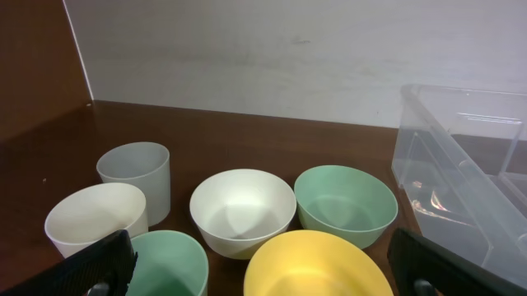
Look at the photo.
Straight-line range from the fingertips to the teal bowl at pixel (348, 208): 29 cm.
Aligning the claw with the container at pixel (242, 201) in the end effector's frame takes 3 cm to the left and 15 cm down.
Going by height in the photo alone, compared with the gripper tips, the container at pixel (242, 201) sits higher.
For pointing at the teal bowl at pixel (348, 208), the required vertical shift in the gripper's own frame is down.
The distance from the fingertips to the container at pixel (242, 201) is 27 cm.
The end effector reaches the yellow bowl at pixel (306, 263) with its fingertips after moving 4 cm to the right, 15 cm down and 12 cm forward.
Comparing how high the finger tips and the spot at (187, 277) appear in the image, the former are higher.
